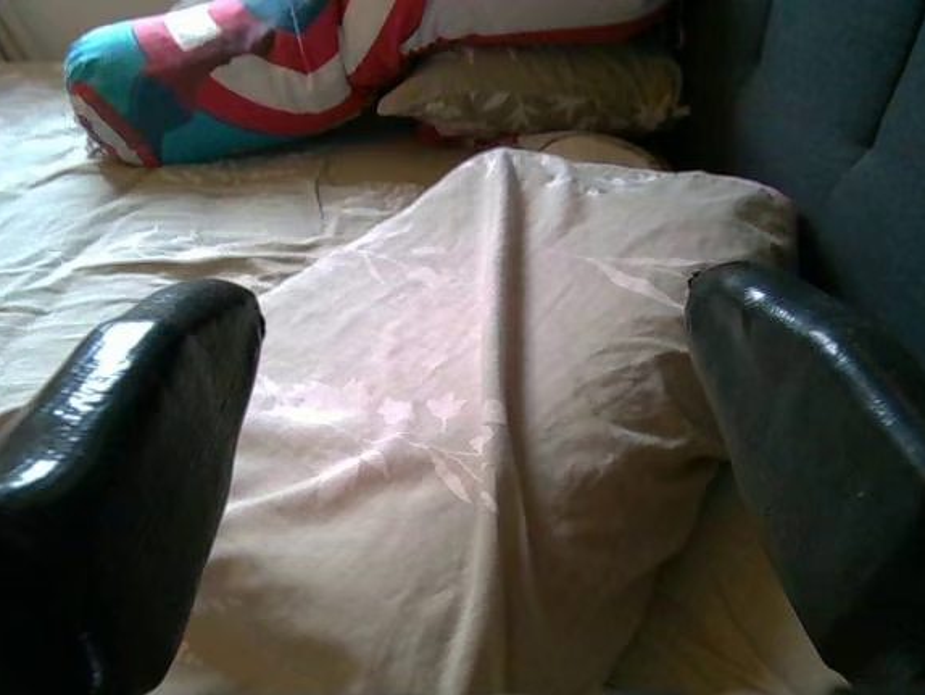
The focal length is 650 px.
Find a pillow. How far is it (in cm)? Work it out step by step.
Location: (622, 89)
Edges: (387, 94), (680, 88)
Size in pixels = √((680 - 387)² + (94 - 88)²) = 293 px
True size ≈ 39.7 cm
Distance from the camera = focal length × true size / size in pixels = 650 × 39.7 / 293 = 88.1 cm
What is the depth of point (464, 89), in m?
0.86
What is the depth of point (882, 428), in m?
0.06
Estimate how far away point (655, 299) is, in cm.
45.4
